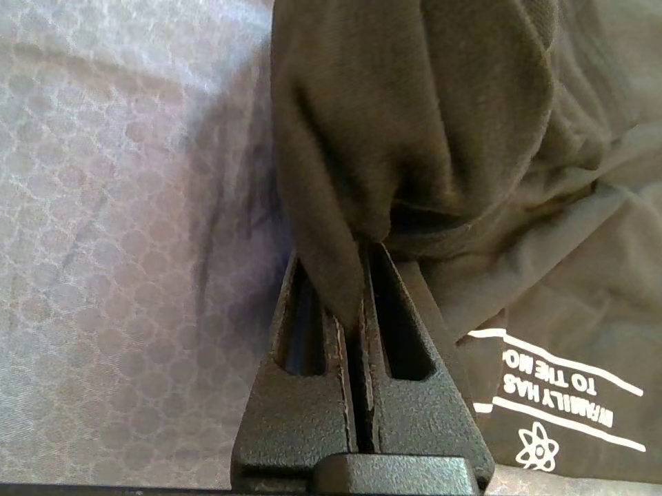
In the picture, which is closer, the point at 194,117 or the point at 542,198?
the point at 194,117

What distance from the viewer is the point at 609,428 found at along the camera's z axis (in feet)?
0.67

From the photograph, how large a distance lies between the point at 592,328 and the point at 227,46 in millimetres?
196

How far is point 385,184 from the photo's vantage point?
0.11m

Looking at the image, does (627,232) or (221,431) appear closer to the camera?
(221,431)

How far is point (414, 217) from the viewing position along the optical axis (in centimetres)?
13.3

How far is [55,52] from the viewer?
12.4 centimetres

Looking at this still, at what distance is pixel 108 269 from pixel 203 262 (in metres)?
0.03

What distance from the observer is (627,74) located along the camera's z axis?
242 millimetres

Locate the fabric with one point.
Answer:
(408, 137)

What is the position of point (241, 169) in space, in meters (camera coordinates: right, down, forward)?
(-0.029, -0.025, 0.142)

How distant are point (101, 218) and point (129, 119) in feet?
0.10

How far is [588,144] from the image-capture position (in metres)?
0.21

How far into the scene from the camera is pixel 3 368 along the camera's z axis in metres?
0.10

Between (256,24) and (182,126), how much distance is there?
1.97 inches

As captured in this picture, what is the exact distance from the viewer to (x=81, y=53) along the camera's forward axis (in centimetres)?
12.7

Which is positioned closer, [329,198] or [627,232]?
[329,198]

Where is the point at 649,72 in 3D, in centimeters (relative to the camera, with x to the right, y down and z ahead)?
(17.1, -9.5, 25.4)
